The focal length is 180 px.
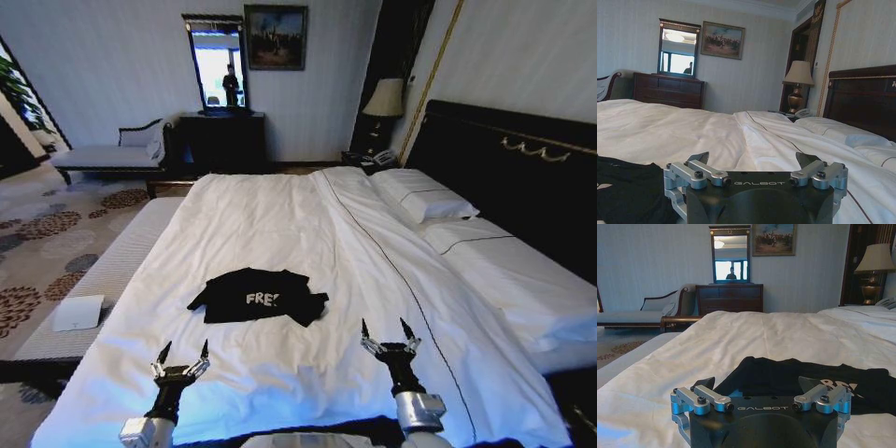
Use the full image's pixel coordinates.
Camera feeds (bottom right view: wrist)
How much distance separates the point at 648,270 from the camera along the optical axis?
3579 millimetres

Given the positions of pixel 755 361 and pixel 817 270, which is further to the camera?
pixel 817 270

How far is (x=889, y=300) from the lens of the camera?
2084 mm

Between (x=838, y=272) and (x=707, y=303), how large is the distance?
8.371 ft

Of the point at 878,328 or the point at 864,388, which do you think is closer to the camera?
the point at 864,388

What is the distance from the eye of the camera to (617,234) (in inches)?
134.14

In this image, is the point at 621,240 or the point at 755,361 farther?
the point at 621,240

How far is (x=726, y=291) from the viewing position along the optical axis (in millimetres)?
3199

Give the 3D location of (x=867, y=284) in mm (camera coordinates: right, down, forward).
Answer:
(1536, -682, 2333)

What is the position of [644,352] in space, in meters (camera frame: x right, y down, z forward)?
(-0.710, 0.095, 1.260)

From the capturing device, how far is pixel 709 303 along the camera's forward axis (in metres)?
3.263

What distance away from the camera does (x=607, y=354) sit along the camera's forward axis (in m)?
2.475

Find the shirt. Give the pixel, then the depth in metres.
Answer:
[779,376], 0.475 metres

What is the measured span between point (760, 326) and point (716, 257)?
2805 millimetres

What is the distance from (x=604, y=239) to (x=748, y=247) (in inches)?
106.17

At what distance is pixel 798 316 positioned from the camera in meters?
1.487

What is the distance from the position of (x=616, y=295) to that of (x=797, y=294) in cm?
367.8

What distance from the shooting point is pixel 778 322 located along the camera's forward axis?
4.262 ft
